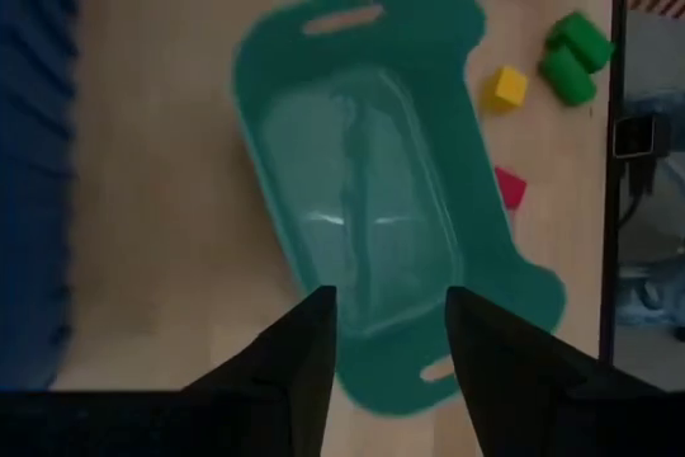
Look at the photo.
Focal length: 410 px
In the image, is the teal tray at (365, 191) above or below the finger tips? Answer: Above.
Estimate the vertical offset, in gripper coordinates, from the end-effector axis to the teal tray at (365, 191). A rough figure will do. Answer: Down by 0.04m.
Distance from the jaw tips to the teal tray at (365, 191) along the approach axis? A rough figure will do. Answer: 0.27m.
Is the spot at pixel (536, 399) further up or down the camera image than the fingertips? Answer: Down.
